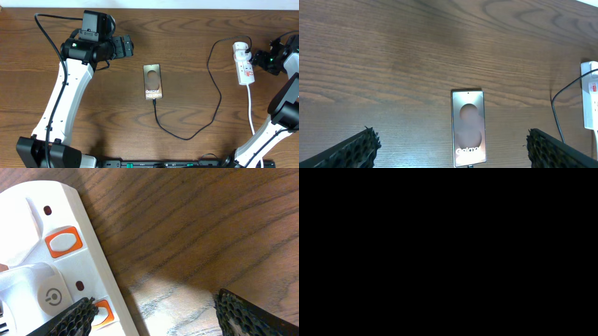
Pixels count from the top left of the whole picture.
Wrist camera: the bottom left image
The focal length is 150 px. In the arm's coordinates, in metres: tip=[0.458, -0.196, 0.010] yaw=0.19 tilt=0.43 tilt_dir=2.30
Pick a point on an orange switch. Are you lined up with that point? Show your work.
Orange switch: at (102, 310)
Where the gripper would land: (154, 295)
Gap right in the image: about -0.033 m
Gap up in the image: about -0.006 m
Image right, in the arm's axes = (cos(yaw), sin(yaw)) = (cos(0.19), sin(0.19)) = (0.982, 0.189)
Image up, in the arm's axes = (-sin(yaw), cos(yaw)) = (-0.189, 0.982)
Move = gap right * image right + gap up * image up = -0.033 * (0.982, 0.189) + (-0.006) * (-0.189, 0.982) = (-0.031, -0.012) m
Goal = tip + move = (0.458, -0.196) + (-0.031, -0.012) = (0.427, -0.208) m
Length of the move = sqrt((-0.031)^2 + (-0.012)^2) = 0.033 m
Lined up (within 0.02 m)? 0.033 >= 0.02, so no
